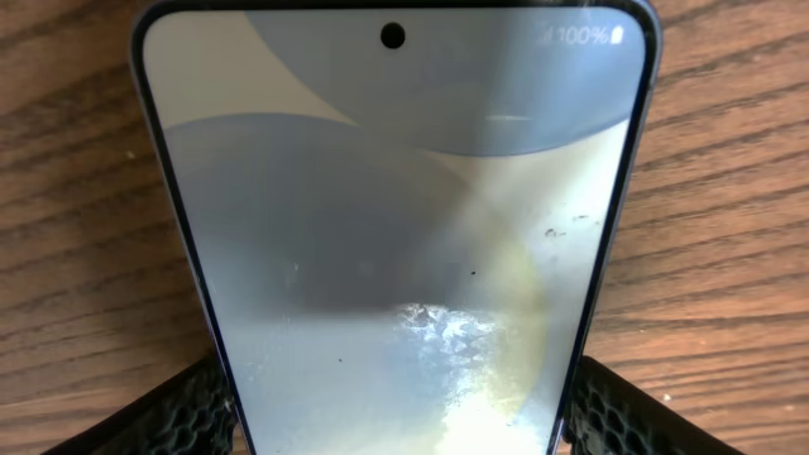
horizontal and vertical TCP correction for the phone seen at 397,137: 0.0 cm to the left; 5.7 cm up
